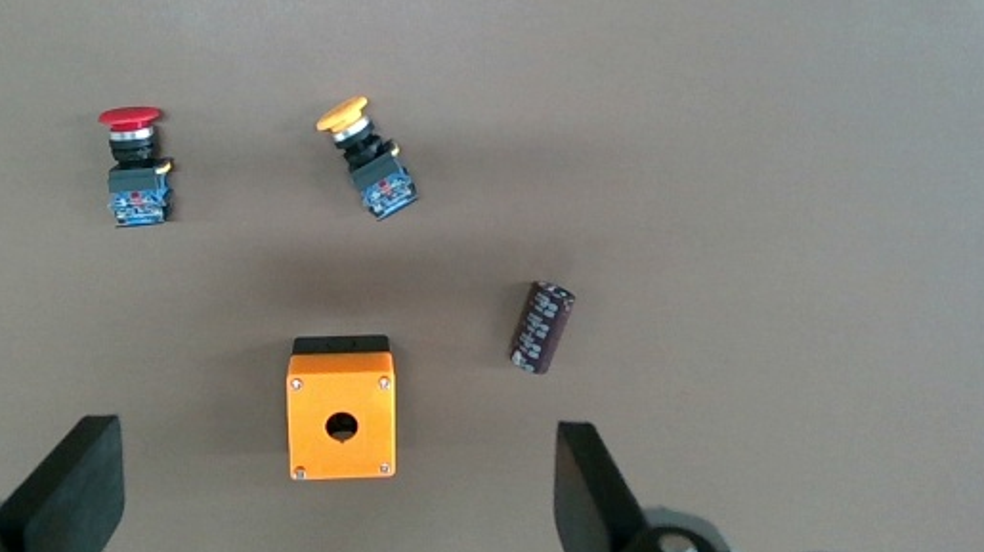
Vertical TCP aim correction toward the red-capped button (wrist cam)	Up.
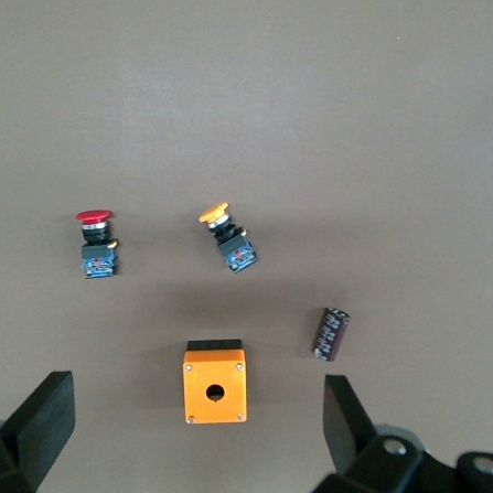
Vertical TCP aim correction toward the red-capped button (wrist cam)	Up.
